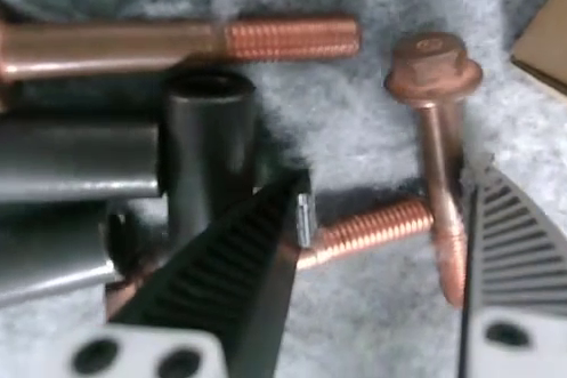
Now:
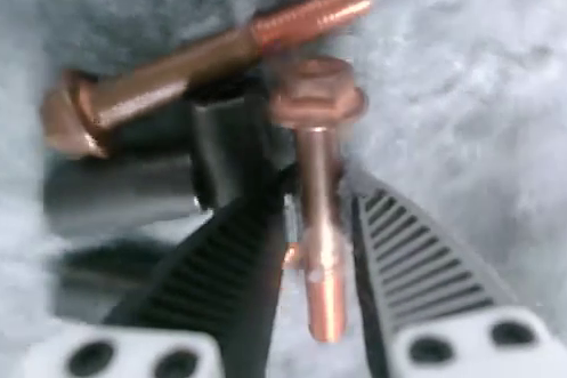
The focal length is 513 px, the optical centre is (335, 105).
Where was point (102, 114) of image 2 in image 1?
[12, 62]
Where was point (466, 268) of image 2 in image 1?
on the gripper
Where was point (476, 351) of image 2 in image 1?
on the gripper
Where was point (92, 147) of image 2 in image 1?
out of view
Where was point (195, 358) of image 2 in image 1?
on the gripper
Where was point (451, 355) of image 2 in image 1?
on the gripper
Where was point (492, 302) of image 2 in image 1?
on the gripper
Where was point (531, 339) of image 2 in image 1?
on the gripper
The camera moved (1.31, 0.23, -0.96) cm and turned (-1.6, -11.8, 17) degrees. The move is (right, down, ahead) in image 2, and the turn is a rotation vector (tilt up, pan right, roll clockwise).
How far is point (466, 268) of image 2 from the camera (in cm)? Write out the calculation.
In image 1: it moves with the camera, so can't triangulate
Estimated depth: about 8.9 cm
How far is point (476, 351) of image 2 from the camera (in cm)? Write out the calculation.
In image 1: it moves with the camera, so can't triangulate
Estimated depth: about 7.1 cm
